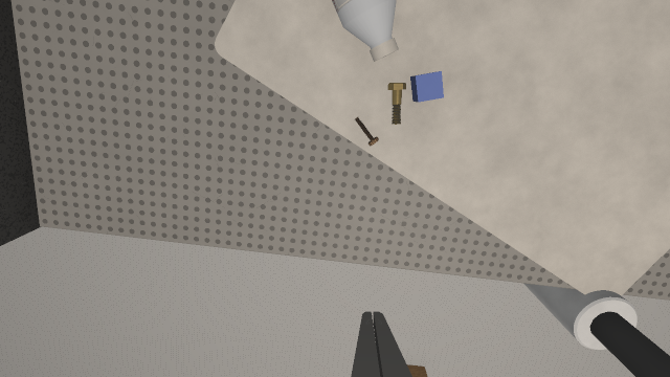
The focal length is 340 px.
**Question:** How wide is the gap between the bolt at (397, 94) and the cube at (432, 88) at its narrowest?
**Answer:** 0.008 m.

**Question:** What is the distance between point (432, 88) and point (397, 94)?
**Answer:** 0.041 m.

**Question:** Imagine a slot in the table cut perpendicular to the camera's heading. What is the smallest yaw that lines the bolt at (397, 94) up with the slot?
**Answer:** 88 degrees.

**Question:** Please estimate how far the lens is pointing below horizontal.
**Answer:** 74 degrees.

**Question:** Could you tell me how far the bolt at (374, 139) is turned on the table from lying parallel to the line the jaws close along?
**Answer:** 53 degrees.

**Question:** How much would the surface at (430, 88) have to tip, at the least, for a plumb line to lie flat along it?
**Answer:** 90 degrees.

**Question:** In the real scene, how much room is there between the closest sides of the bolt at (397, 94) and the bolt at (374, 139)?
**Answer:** 0.024 m.

